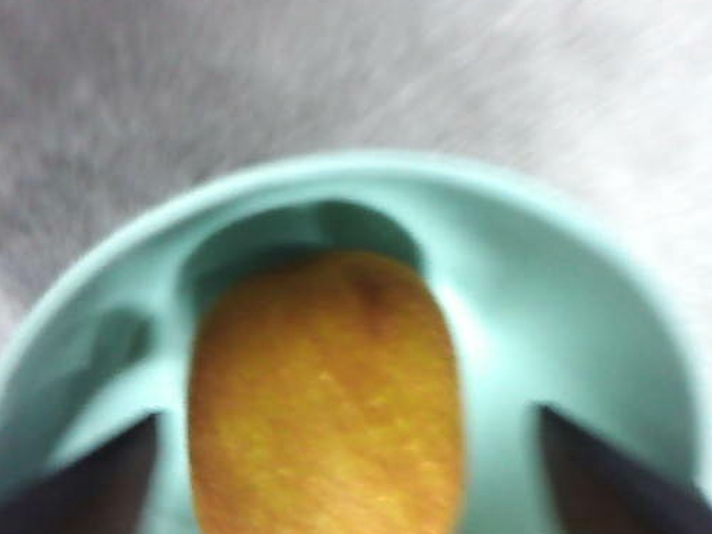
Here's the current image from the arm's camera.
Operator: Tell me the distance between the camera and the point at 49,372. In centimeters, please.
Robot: About 11.8cm.
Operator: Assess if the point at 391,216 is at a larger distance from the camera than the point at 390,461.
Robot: yes
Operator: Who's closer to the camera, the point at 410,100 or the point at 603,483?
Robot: The point at 603,483 is closer.
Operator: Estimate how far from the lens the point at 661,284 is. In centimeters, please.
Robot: It's roughly 16.5cm from the lens.
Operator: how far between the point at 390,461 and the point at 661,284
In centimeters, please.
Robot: Roughly 9.2cm.
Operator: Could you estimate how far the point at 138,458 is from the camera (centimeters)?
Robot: 10.0cm or so.
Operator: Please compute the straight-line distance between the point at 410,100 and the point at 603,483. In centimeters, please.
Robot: They're about 9.0cm apart.
